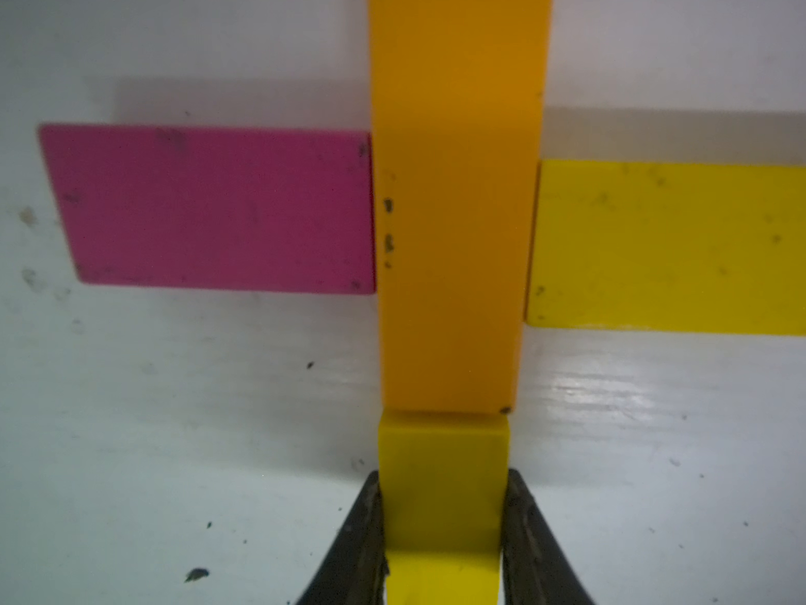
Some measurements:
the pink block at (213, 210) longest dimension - 6.0 cm
